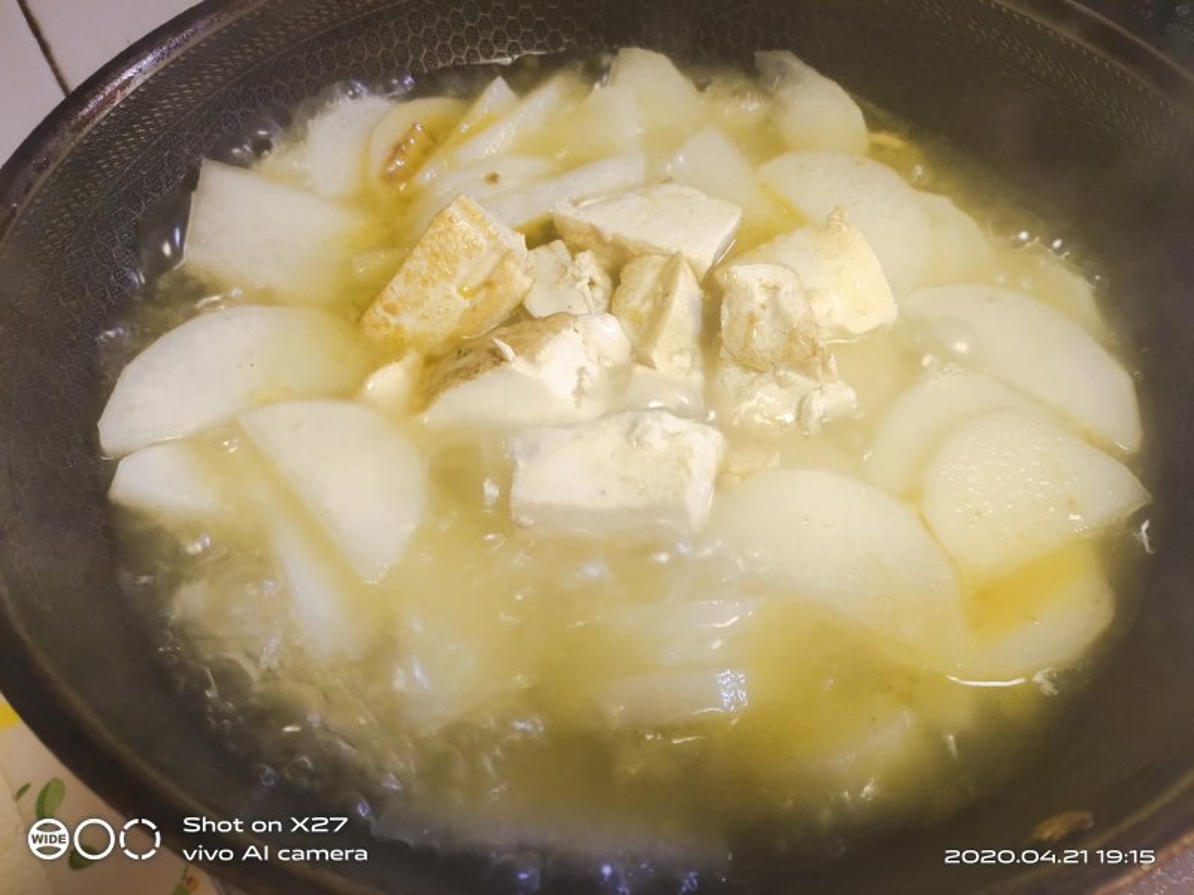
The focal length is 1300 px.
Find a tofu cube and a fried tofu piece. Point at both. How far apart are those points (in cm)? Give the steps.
Tofu cube: pixel (617, 476), depth ≈ 29.2 cm
Fried tofu piece: pixel (451, 282), depth ≈ 31.6 cm
Difference across the image ≈ 6.1 cm
Depth difference = 31.6 - 29.2 = 2.4 cm
Straight-line distance = √(difference across the image² + depth difference²) = √(6.1² + 2.4²) = 6.6 cm
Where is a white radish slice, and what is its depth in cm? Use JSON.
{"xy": [230, 370], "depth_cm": 31.5}
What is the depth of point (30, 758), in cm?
29.7
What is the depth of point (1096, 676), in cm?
29.0
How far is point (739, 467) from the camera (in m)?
0.30
